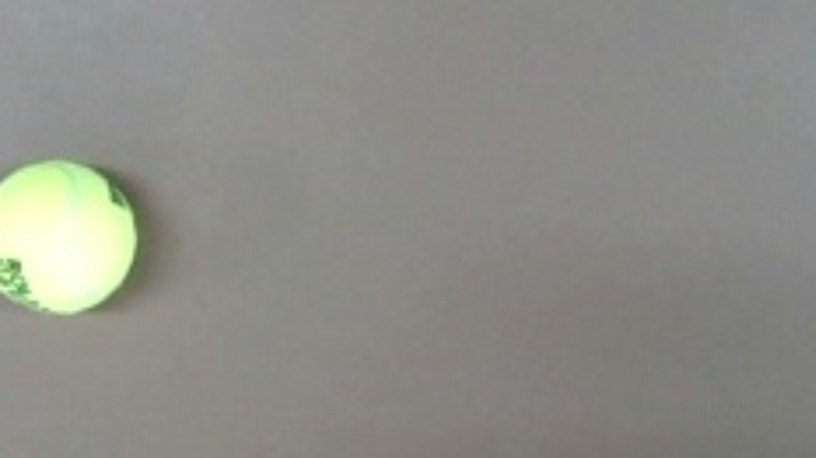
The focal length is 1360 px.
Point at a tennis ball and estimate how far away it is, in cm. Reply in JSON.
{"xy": [57, 239], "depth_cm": 57.9}
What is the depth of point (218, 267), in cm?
64.2
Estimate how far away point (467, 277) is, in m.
0.644
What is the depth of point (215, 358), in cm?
64.9
